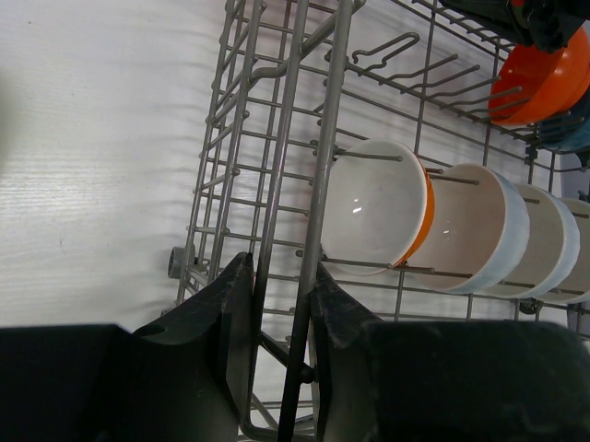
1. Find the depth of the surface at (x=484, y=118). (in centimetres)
Depth: 41.9 cm.
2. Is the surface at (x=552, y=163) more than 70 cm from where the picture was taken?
No.
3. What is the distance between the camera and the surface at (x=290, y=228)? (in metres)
Roughly 0.339 m.
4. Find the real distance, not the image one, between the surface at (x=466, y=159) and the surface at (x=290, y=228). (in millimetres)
Looks like 237 mm.
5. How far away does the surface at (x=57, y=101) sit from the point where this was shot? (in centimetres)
The depth is 27.3 cm.
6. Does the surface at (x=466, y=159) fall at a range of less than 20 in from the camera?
Yes.
